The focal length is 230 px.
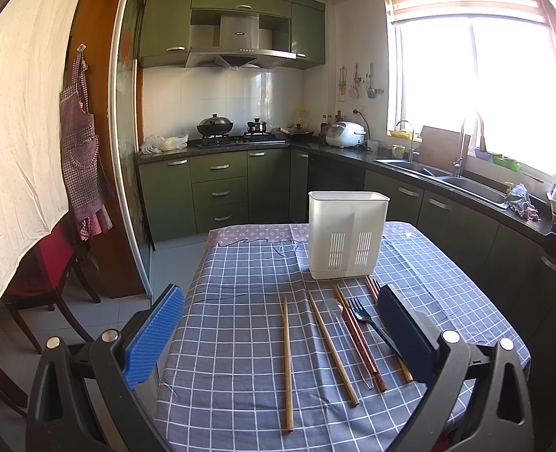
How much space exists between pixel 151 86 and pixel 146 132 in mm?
459

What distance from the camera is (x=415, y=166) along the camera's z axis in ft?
4.206

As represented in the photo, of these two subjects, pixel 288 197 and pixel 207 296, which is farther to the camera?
pixel 288 197

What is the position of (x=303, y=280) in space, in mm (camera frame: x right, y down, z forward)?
(49, 105, 441)

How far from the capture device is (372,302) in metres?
0.376

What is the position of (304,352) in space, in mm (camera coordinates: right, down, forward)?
(37, 177, 292)

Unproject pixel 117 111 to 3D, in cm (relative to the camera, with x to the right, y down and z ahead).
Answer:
(-91.4, -64.6, 97.4)

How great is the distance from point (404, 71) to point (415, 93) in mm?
226

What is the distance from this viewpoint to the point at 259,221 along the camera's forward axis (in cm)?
216.2

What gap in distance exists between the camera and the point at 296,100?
233.4cm

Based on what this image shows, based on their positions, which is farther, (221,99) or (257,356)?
(221,99)

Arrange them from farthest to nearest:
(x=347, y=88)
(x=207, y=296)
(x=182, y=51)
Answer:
(x=347, y=88)
(x=182, y=51)
(x=207, y=296)

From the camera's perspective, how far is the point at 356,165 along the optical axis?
130.0cm

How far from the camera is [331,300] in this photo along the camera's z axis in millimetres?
388

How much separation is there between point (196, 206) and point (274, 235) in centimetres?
139.2

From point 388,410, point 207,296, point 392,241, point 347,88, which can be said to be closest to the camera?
point 388,410

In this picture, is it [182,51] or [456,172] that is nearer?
[456,172]

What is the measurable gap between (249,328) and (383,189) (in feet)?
3.539

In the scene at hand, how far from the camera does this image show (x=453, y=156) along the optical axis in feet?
3.657

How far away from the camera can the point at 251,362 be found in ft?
0.903

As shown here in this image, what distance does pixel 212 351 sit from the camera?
28.7 centimetres

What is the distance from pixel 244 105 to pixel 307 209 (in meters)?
1.238

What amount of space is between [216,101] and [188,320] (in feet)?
7.185
